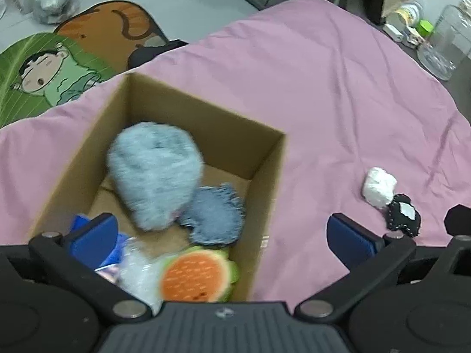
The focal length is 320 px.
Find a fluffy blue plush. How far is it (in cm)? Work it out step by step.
Location: (154, 162)
Edges: (132, 126), (181, 211)
Span in pixels = √((181 − 132)² + (211 − 126)²) = 98 px
Real span ≈ 8.2 cm
Depth = focal length × real span ÷ span in pixels = 320 × 8.2 ÷ 98 = 26.8 cm
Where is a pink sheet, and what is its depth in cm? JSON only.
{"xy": [304, 67], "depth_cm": 47.0}
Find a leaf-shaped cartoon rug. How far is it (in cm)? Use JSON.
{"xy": [44, 71], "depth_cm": 89.9}
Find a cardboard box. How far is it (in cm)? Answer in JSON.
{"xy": [242, 152], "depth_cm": 30.8}
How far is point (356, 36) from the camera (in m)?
0.549
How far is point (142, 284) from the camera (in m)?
0.241
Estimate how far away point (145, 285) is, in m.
0.240
